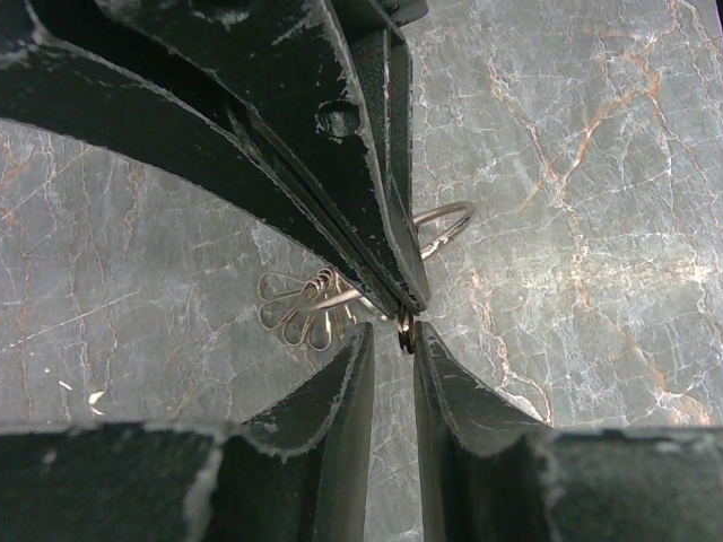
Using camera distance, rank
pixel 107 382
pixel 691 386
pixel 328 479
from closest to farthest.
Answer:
1. pixel 328 479
2. pixel 691 386
3. pixel 107 382

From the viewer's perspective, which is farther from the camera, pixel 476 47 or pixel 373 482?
pixel 476 47

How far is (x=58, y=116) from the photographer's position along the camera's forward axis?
0.073 metres

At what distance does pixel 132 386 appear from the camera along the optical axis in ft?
0.805

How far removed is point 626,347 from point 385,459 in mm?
121

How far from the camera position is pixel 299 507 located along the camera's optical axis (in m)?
0.052

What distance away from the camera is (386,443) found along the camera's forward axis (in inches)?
8.69

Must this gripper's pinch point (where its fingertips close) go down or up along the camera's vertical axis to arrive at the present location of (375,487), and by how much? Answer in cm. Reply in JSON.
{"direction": "down", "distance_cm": 7.7}

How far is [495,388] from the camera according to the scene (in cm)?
21.9

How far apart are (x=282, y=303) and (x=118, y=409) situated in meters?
0.094

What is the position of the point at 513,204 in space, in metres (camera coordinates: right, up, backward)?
(0.076, 0.033, -0.238)

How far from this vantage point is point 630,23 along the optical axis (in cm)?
25.2

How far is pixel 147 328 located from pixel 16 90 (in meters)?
0.203

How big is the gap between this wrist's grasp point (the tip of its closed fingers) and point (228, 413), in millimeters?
122

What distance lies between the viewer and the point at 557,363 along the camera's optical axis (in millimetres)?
217

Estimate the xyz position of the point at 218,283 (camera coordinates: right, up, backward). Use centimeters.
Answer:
(-7.1, -0.7, -25.2)

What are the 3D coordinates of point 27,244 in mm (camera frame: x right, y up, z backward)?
(-178, 14, -274)

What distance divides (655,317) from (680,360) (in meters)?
0.022

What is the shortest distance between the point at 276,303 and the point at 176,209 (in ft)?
0.251

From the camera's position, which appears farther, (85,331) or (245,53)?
(85,331)

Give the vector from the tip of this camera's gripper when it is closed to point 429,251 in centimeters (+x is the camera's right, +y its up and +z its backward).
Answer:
(2.4, 2.9, -9.0)

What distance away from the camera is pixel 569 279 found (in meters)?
0.225

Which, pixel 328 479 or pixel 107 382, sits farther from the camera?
pixel 107 382

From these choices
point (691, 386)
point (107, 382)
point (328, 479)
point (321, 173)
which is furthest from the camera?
point (107, 382)

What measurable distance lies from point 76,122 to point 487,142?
20.8 centimetres

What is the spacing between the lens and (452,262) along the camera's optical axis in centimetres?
23.6

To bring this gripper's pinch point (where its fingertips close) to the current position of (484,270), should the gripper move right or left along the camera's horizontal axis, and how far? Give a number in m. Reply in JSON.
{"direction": "right", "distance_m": 0.050}
